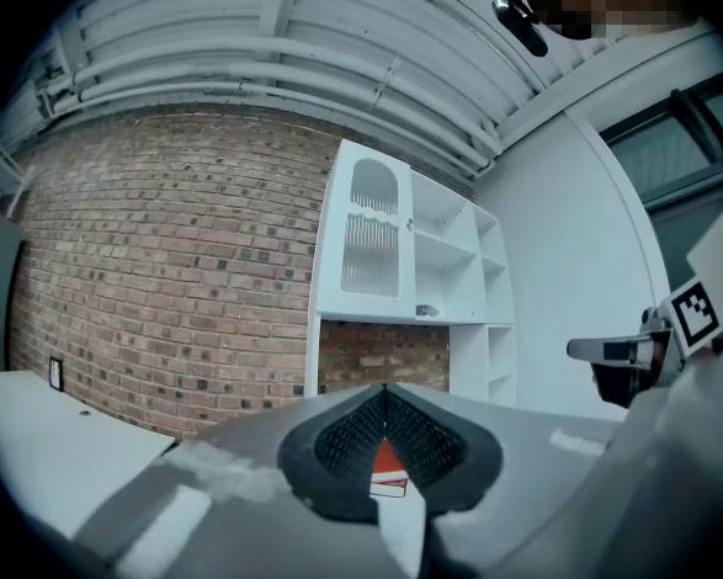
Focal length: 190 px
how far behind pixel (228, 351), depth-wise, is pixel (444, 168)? Around 71.3 cm, I think.
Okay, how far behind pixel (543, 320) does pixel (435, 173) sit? by 44.4 cm
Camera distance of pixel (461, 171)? Pixel (461, 171) sits about 137.3 cm away.
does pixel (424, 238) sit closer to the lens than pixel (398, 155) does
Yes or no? yes
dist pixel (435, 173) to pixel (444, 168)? ~17.9 cm
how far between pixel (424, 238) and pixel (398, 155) 90.3 cm
